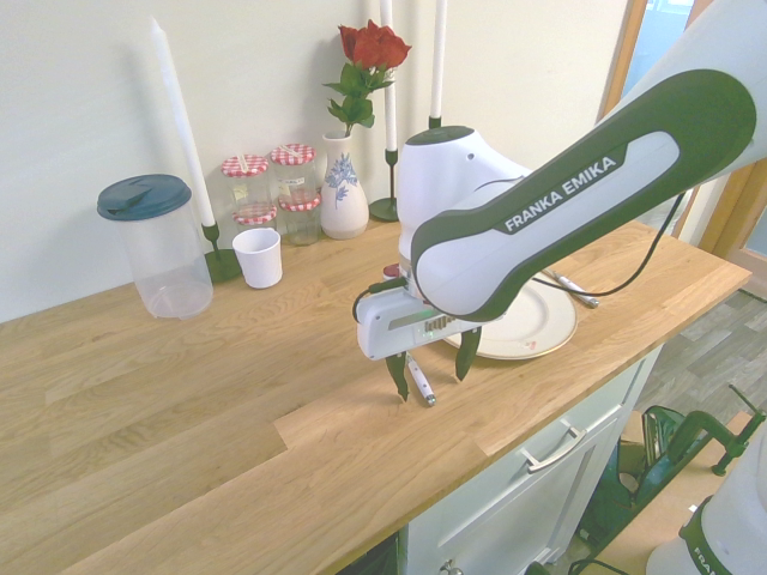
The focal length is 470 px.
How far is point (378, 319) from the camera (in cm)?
53.2
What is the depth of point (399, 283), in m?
0.536
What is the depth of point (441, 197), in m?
0.456
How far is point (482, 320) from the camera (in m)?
0.392
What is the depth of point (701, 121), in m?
0.260
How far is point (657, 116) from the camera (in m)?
0.269
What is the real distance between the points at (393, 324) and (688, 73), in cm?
36.4
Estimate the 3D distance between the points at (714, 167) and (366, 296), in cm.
34.5
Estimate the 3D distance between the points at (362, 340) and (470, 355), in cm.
16.6
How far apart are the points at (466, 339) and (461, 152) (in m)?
0.265
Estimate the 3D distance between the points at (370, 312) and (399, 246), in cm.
8.0
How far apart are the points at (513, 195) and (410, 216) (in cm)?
16.1
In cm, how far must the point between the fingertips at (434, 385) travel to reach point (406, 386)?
5.4
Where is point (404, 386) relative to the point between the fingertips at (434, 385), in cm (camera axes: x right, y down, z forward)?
-4.3, -0.6, -3.8
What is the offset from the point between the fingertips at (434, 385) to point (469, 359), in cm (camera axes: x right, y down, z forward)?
4.5, -3.7, -1.6
